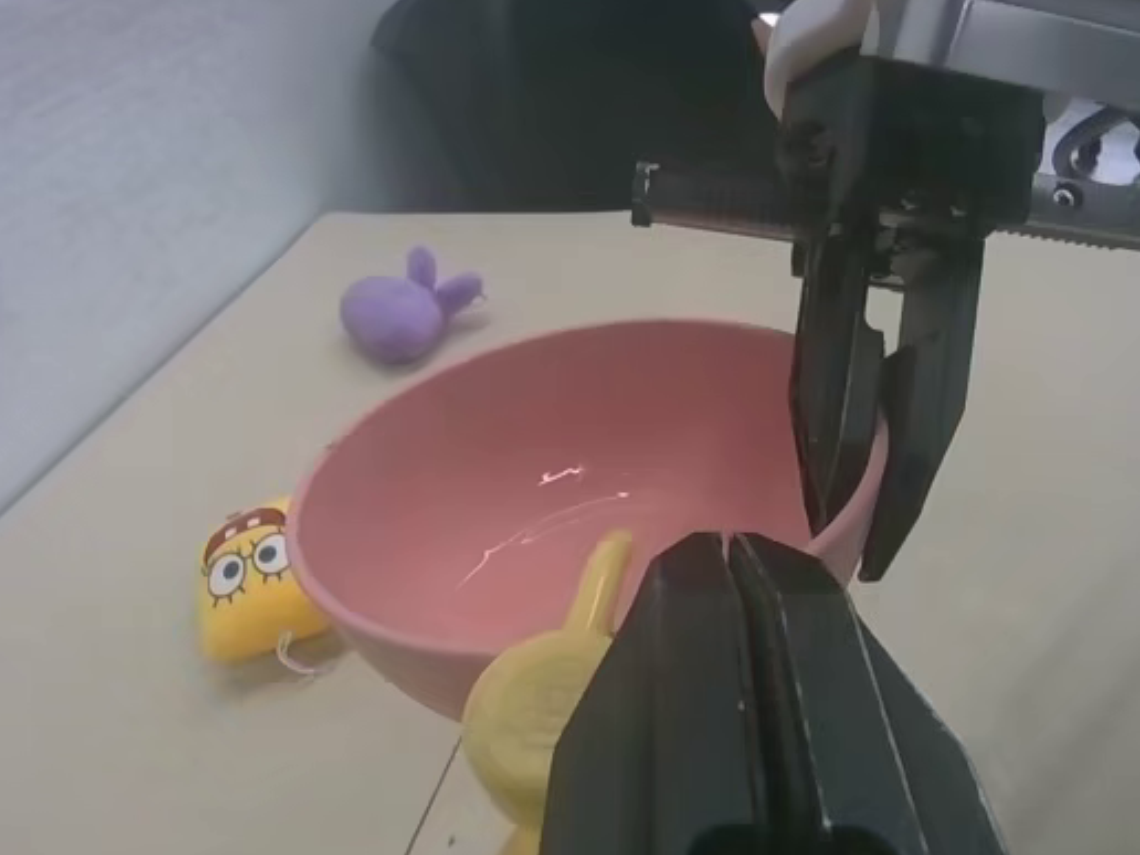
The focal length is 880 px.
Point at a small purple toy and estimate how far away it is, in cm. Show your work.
Location: (394, 317)
Endpoints: (385, 277), (443, 335)
Span in the image = √((443 - 385)² + (335 - 277)²) = 82 px
Actual span ≈ 5.3 cm
Distance = focal length · actual span / span in the image = 880 · 5.3 / 82 = 56.9 cm
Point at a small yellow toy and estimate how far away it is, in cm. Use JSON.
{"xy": [252, 606], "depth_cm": 36.9}
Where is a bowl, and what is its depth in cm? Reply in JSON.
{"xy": [449, 522], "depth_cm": 22.6}
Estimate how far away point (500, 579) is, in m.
0.221
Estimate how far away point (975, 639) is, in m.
0.357
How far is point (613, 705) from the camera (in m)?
0.069
